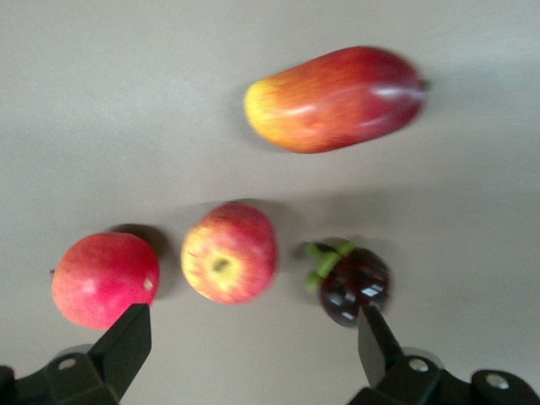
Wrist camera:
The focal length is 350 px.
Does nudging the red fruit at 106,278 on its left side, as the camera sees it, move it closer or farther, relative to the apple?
Closer

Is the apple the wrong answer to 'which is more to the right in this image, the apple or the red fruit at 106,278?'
No

